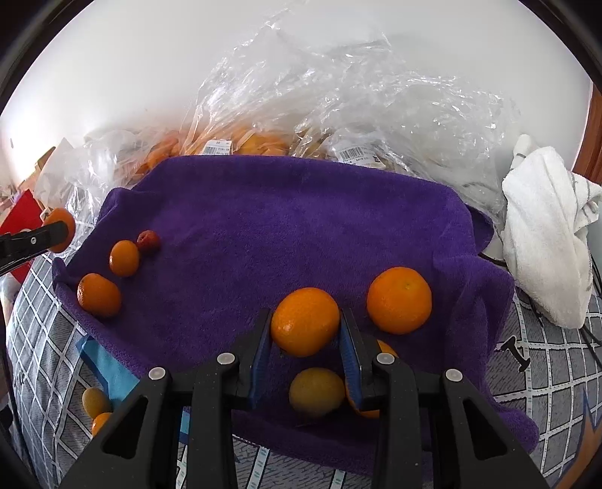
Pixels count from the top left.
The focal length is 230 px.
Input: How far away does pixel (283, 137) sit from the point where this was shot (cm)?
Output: ~26.2 cm
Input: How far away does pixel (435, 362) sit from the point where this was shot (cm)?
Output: ~11.2 cm
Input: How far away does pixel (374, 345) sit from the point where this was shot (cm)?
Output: ~8.6 cm
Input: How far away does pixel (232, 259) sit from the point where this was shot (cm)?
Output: ~17.2 cm
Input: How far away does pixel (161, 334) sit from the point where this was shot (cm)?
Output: ~13.2 cm
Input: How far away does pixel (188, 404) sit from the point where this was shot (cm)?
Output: ~6.3 cm
